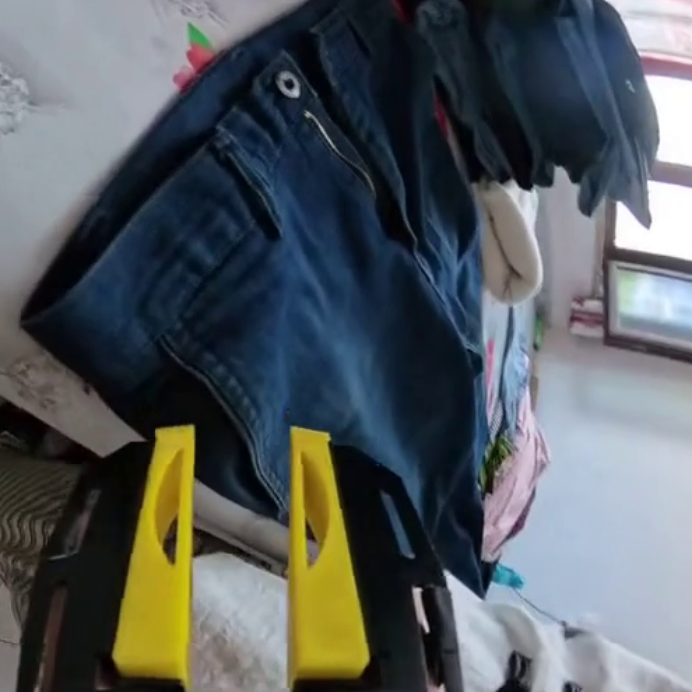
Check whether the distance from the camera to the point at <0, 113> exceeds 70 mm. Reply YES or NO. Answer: YES
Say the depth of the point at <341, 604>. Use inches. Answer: The camera is 2.5 in from the point at <341, 604>.
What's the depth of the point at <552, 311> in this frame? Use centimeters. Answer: I'd say 258.1 cm.
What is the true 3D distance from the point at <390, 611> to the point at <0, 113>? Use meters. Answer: Around 0.206 m, point to point.
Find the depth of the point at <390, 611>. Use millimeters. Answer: Depth: 65 mm.
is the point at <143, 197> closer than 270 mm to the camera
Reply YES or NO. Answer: YES
